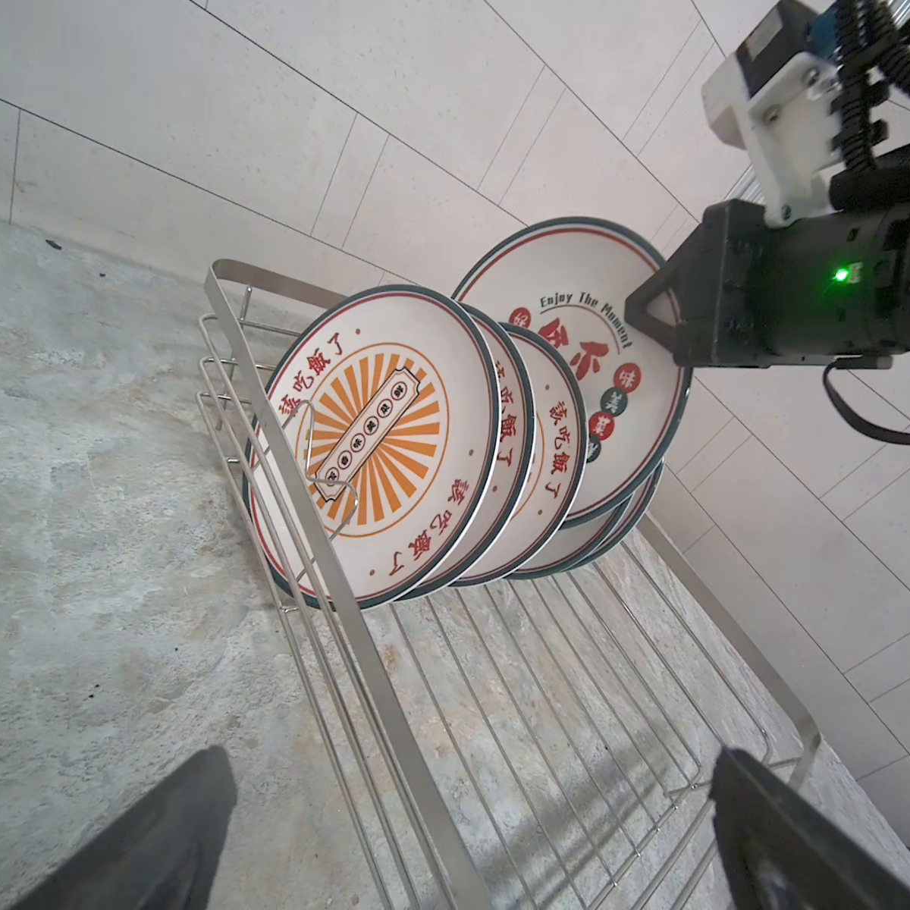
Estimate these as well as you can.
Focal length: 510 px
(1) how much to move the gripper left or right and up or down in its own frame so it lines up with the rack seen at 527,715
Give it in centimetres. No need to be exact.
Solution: It's 4 centimetres right and 21 centimetres down.
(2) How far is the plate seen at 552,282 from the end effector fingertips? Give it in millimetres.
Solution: 331 millimetres from the fingertips.
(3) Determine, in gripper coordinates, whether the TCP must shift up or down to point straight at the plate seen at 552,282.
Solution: You'd move up.
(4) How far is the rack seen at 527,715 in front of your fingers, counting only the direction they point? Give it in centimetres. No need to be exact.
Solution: Looks like 19 centimetres.
